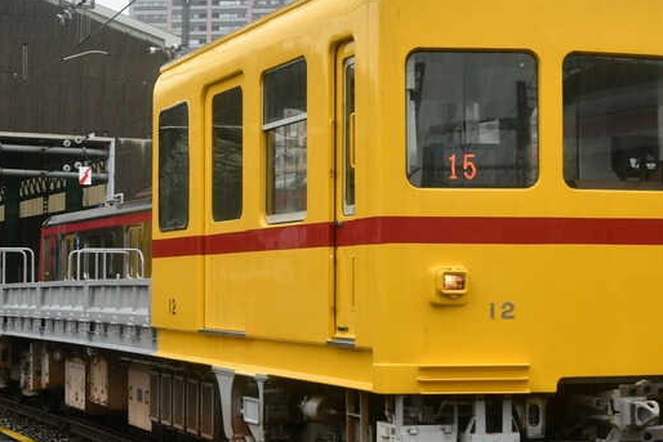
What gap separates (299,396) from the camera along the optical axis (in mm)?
8824

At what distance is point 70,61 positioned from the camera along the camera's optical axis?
41976mm

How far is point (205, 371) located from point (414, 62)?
4.01 m

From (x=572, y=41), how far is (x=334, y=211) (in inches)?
62.1

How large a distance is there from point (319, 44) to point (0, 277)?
1569cm

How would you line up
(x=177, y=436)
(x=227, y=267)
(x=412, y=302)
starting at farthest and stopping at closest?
(x=177, y=436) > (x=227, y=267) > (x=412, y=302)

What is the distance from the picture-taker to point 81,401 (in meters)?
15.0

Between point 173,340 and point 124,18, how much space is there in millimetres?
32870

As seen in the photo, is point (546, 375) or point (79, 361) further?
point (79, 361)

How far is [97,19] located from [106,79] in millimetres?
1818

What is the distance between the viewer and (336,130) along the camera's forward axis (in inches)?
306

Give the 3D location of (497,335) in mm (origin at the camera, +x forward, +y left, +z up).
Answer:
(7178, -844, -583)

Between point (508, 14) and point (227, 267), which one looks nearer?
point (508, 14)

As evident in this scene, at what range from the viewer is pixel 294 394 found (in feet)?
29.0

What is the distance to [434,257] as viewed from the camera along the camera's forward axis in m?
7.13

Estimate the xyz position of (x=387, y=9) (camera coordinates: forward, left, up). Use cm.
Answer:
(721, -29, 109)

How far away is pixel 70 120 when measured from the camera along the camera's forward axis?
42.2 metres

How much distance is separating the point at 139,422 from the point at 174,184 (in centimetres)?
302

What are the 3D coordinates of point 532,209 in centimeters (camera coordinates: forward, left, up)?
(731, -104, 6)

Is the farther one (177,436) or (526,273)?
(177,436)

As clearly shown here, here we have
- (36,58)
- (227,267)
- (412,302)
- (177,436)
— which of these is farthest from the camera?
(36,58)

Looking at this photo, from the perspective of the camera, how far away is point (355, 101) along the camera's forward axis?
748 cm

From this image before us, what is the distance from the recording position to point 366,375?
726cm
